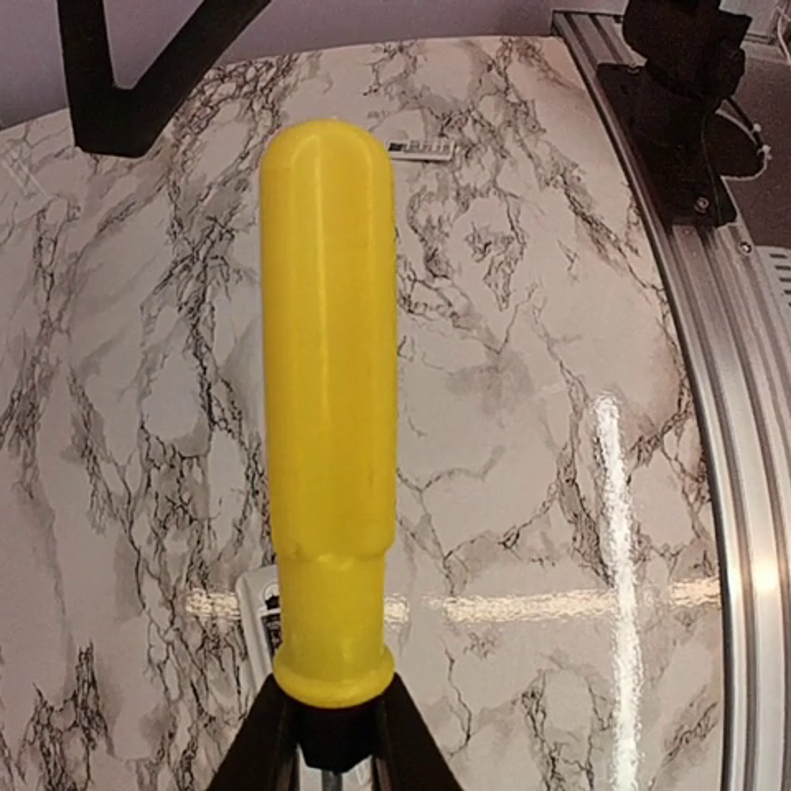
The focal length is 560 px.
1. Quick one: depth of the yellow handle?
Around 60 millimetres.
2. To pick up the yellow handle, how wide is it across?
Around 16 millimetres.
